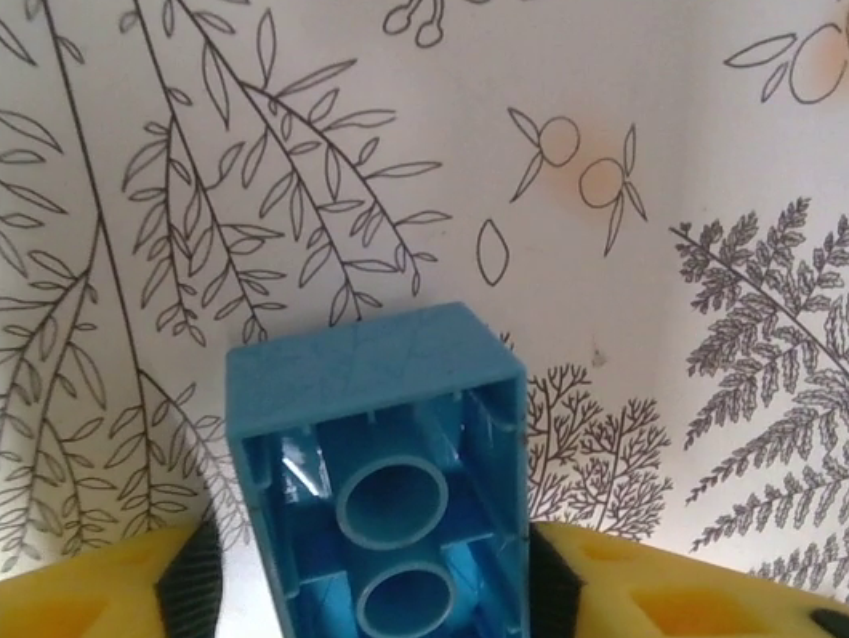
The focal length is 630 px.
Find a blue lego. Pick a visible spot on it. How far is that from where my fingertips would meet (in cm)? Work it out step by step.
Where the fingertips would meet: pixel (368, 551), depth ≈ 9.4 cm
Blue lego: pixel (377, 430), depth ≈ 7.2 cm
Forward = object depth − fingertip depth = 7.2 − 9.4 = -2.2 cm
Right of the fingertips ≈ 0.1 cm
Down from the fingertips ≈ -2.2 cm
Total distance = √(forward² + right² + down²) = √((-2.2)² + 0.1² + (-2.2)²) = 3.1 cm
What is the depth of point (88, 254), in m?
0.075
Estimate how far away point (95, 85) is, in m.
0.068
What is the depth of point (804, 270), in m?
0.097
